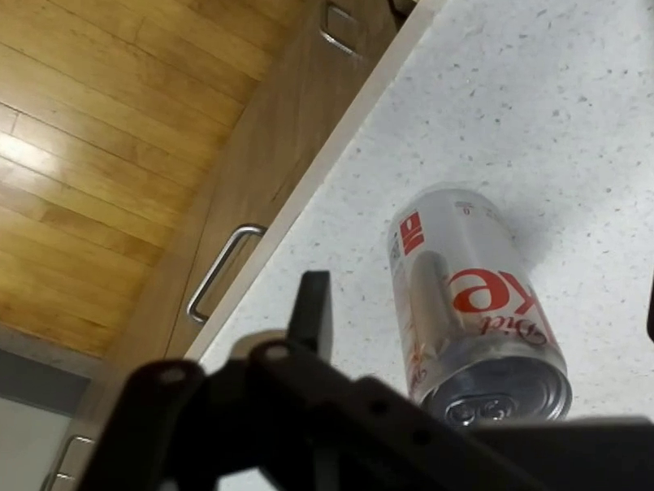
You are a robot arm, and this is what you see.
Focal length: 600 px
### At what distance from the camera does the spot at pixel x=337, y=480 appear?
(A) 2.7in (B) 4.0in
B

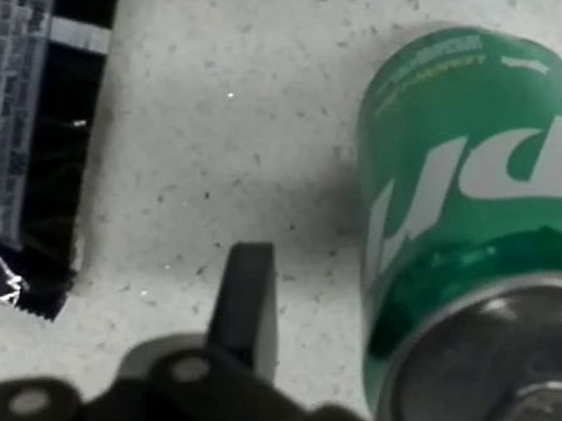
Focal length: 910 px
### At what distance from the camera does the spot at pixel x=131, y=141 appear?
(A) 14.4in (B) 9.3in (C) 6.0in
B

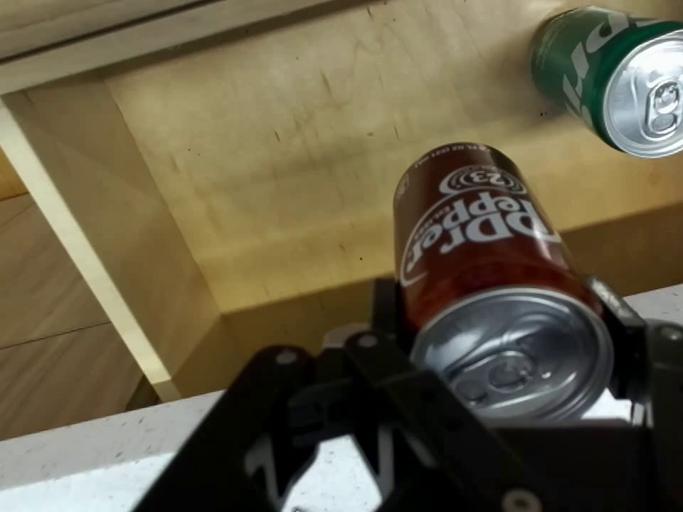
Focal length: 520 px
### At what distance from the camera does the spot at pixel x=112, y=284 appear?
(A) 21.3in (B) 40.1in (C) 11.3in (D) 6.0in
C

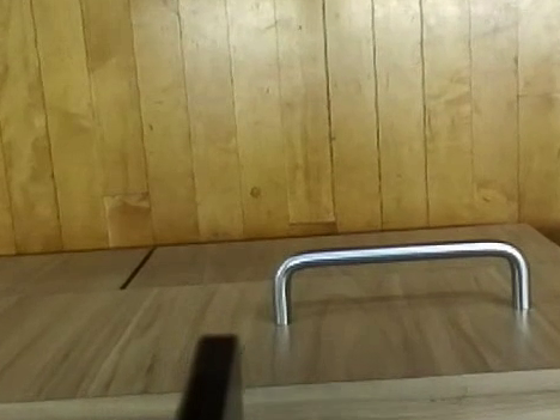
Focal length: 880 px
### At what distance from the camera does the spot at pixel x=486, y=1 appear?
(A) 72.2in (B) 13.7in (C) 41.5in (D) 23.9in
C

